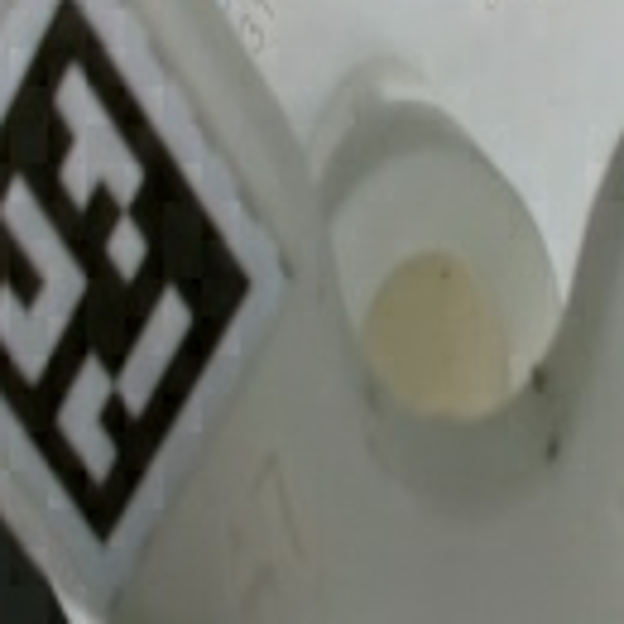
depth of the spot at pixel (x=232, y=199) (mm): 61
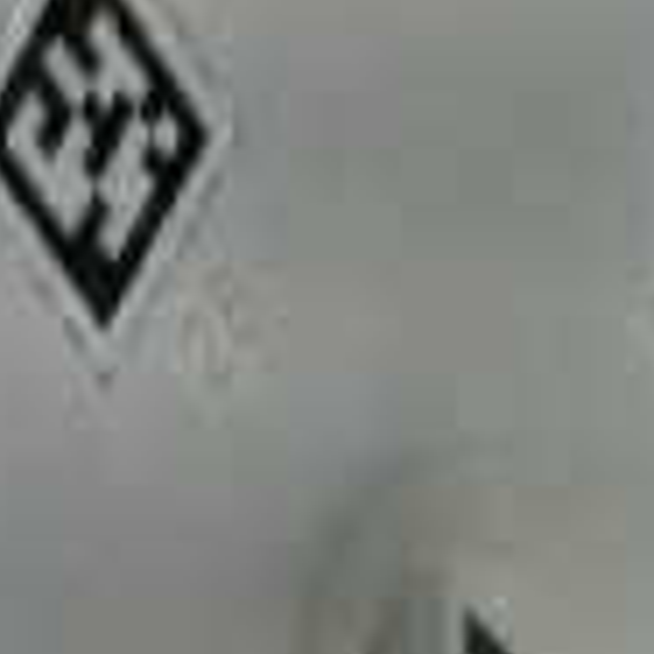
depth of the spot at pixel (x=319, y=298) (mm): 146
